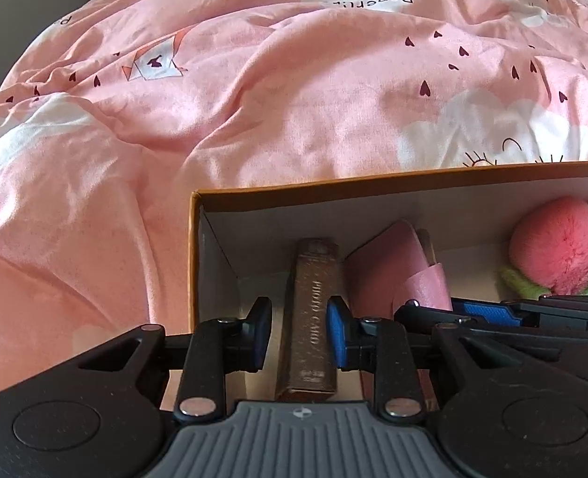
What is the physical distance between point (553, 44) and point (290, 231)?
599 millimetres

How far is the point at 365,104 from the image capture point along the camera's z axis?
0.282m

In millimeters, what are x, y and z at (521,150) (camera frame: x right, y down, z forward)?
(233, -88, 294)

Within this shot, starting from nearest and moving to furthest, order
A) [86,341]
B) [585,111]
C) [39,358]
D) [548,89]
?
[39,358], [86,341], [585,111], [548,89]

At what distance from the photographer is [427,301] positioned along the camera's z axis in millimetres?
176

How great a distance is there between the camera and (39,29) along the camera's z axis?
3.445ft

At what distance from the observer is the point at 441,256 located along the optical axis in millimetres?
256

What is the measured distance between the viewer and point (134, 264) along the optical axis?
0.208 meters

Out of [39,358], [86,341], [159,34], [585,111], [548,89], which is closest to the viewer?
[39,358]

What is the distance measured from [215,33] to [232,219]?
0.975ft

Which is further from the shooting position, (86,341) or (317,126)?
(317,126)

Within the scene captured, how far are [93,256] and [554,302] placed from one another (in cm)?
26.9

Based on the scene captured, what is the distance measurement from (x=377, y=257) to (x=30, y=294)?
0.228 metres

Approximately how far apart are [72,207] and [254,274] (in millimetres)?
135

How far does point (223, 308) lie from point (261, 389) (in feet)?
0.235

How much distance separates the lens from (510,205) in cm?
19.7

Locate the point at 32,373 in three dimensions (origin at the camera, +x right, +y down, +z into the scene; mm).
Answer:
(-149, 79, 146)

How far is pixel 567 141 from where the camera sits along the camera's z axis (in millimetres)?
268

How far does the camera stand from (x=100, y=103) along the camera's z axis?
12.92 inches

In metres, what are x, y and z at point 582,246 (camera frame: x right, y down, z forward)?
(0.197, 0.008, 0.179)

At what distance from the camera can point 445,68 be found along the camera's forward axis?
0.929 feet

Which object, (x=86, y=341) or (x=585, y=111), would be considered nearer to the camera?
(x=86, y=341)
